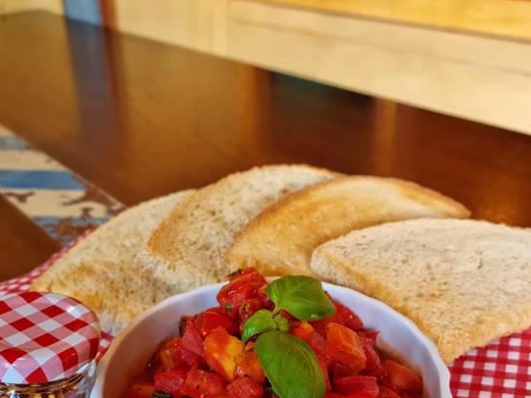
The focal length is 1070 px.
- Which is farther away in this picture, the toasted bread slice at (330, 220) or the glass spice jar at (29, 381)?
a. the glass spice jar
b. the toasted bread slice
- b
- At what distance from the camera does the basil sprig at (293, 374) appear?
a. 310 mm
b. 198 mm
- a
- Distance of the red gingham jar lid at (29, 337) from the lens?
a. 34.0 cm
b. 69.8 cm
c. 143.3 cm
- a
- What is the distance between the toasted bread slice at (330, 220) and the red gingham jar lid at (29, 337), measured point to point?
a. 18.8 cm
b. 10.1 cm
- a
